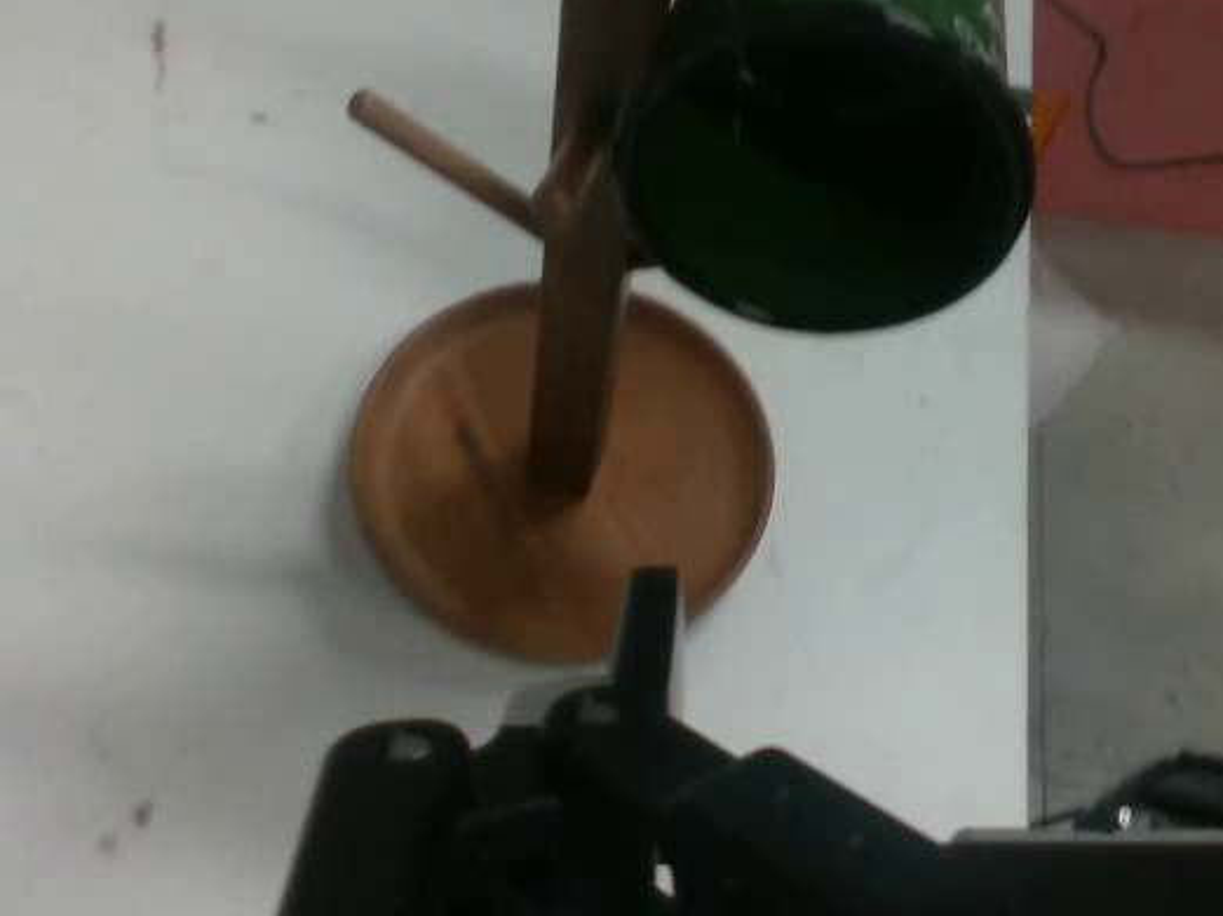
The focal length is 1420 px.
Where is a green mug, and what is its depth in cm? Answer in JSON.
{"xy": [827, 146], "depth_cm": 37.8}
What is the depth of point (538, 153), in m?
0.615
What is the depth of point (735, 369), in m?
0.546
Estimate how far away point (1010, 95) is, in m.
0.289
